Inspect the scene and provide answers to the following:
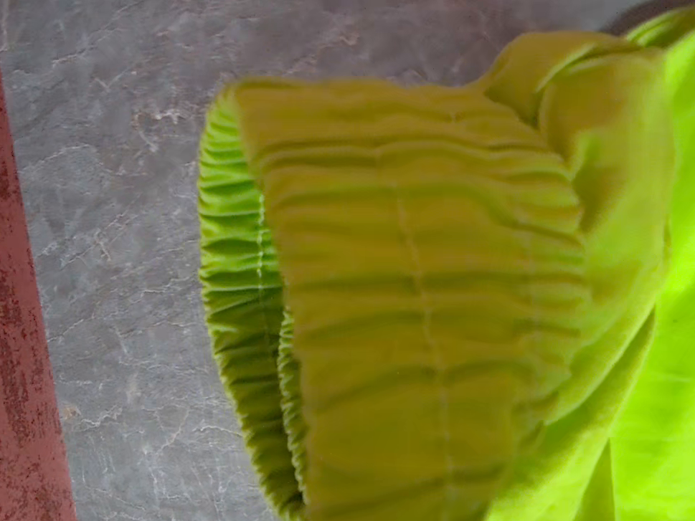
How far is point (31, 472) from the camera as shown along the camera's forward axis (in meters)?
0.437

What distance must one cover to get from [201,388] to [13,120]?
0.239m

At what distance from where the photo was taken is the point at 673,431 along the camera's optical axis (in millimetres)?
216

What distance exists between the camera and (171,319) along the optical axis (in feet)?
1.116

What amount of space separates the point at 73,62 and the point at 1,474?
0.327 metres

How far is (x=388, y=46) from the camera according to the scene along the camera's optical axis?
25.2cm

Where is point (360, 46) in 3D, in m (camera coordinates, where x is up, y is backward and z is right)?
(0.106, -0.257, 0.007)

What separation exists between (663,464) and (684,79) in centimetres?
15.6

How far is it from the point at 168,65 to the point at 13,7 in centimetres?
14.5

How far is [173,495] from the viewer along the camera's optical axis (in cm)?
36.7

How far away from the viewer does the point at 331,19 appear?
26.1cm

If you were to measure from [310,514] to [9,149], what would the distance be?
47.7 cm

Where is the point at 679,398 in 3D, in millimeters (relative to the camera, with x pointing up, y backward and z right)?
(-57, -213, 146)

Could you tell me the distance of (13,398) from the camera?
0.424 metres

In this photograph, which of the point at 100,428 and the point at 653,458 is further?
the point at 100,428

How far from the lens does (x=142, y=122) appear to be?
1.056 feet

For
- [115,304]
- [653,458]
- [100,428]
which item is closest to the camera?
[653,458]

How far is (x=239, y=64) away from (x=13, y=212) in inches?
10.95

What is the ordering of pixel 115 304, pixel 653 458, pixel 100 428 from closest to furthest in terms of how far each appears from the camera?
pixel 653 458 < pixel 115 304 < pixel 100 428

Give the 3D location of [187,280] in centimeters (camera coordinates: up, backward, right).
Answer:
(-1.3, -32.9, -10.9)

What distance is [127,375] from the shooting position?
1.199ft
